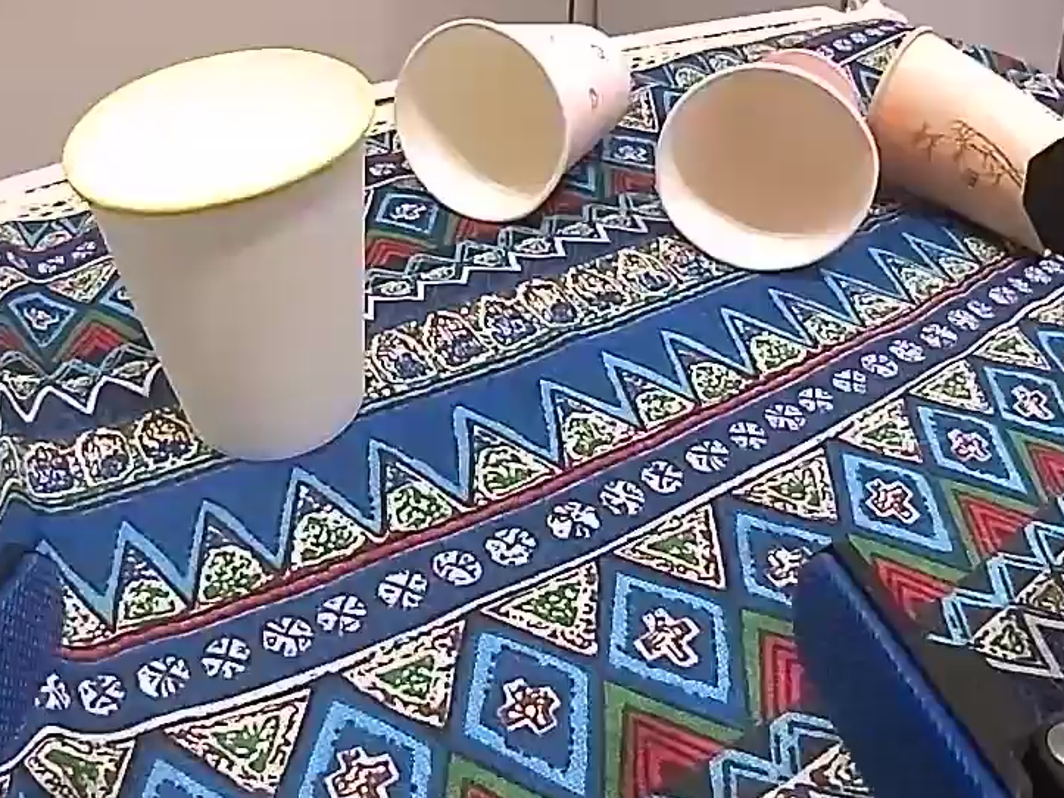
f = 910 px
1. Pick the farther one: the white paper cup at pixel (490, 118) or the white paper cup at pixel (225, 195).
The white paper cup at pixel (490, 118)
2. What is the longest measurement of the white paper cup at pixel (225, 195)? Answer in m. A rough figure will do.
Roughly 0.10 metres
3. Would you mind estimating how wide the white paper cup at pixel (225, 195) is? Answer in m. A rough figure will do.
Roughly 0.06 metres
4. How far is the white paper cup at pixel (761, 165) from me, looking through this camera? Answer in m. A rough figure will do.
Roughly 0.30 metres
